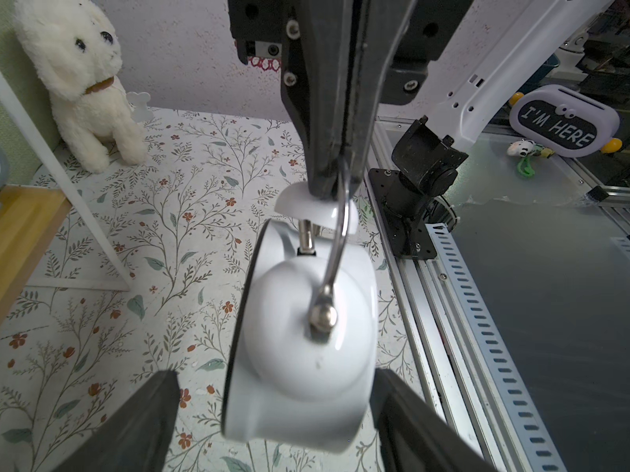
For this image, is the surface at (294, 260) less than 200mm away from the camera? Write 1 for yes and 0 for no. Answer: 1
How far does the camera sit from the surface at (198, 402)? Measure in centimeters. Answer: 26.9cm.
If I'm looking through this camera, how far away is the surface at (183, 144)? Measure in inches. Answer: 19.4in.
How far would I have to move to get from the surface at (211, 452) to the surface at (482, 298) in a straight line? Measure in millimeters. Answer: 408mm.
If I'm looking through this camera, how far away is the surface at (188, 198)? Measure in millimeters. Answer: 419mm.
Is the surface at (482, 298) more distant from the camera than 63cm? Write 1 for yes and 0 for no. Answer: 0
